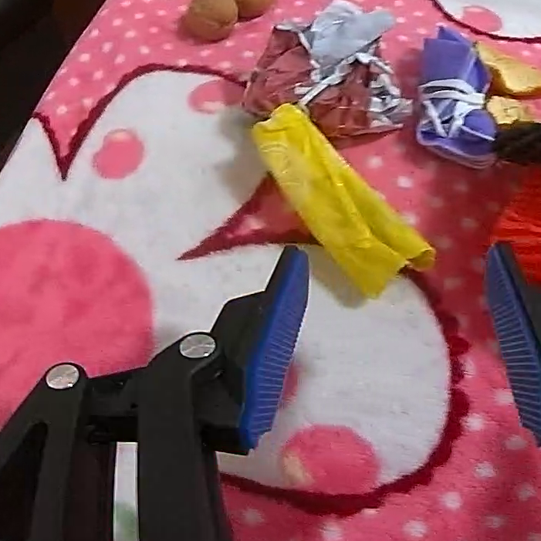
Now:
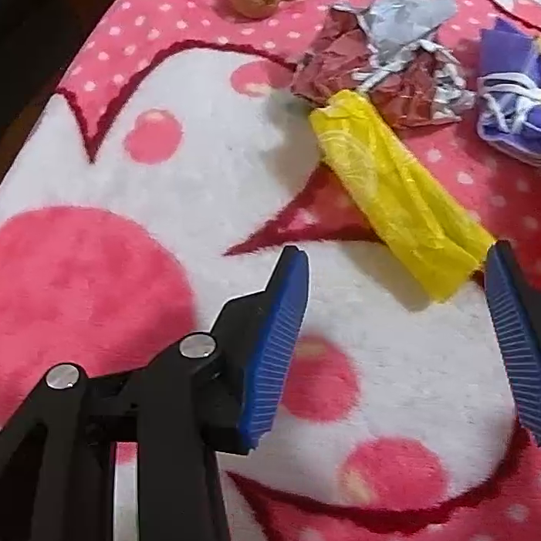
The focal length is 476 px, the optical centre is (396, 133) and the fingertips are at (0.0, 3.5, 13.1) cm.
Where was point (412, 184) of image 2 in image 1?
[343, 188]
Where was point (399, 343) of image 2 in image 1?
[334, 338]
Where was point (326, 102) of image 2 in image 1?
[268, 115]
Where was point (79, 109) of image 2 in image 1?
[52, 131]
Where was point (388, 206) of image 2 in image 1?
[322, 210]
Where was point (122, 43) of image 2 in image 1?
[91, 69]
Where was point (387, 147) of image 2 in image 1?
[320, 154]
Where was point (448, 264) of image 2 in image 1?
[376, 262]
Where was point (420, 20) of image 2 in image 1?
[359, 34]
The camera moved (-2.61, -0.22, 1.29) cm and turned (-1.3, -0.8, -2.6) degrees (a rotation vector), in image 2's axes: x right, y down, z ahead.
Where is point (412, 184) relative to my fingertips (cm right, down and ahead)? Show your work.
Same point in image 1: (343, 188)
Lens distortion: small
Corrected for the turn = (343, 188) rotated by (1.3, 0.8, 2.6) degrees = (348, 175)
Shift in x = 348 - 412 = -64 px
Pixels from centre = 348 - 396 = -48 px
Depth = (focal length * move right - pixels from centre * move ahead) / shift = (476 * (-2.61) - (-48) * 1.29) / (-64) = (-1242.36 - (-61.92)) / (-64) = -1180.44 / (-64) = 18.4 cm
Right of the camera = (x - centre x) * depth / focal length = (412 - 396) * 18.4 / 476 = 0.6 cm
Down from the camera = (y - centre y) * depth / focal length = (184 - 133) * 18.4 / 476 = 2.0 cm
Offset = (right, down, depth) - fingertips = (0.6, 2.0, 18.4) - (0.0, 3.5, 13.1) = (0.6, -1.5, 5.3) cm
Between the fingers? no
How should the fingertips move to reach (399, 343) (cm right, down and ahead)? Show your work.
Same point in image 1: (334, 338)
Lens distortion: too large to triangulate
Estimated depth ≈ 16.3 cm
Right of the camera ≈ 0.1 cm
Down from the camera ≈ 7.7 cm
Offset = (right, down, depth) - fingertips = (0.1, 7.7, 16.3) - (0.0, 3.5, 13.1) = (0.1, 4.2, 3.2) cm
Between the fingers? no
